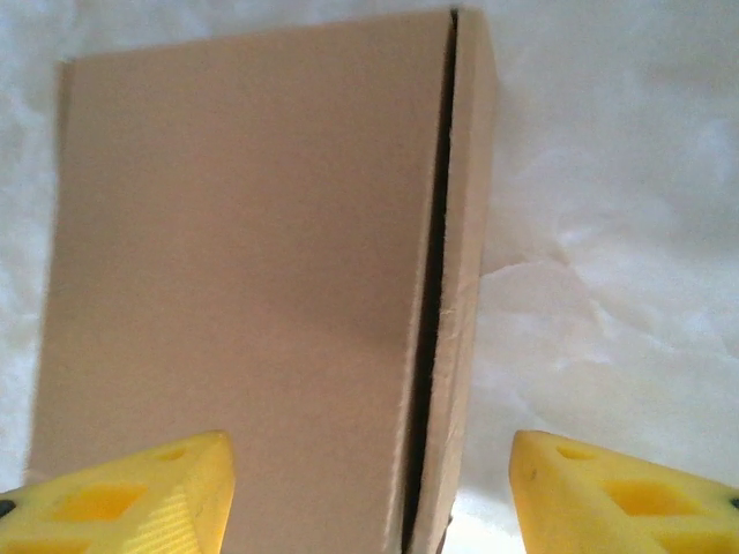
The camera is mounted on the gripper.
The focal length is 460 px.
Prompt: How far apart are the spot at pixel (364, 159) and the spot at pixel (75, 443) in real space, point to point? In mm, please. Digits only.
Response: 144

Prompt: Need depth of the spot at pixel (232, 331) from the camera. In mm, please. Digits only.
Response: 136

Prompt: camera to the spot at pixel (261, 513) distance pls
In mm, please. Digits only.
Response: 133

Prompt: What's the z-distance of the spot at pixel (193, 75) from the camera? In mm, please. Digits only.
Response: 145

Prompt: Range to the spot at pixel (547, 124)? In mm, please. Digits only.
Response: 148

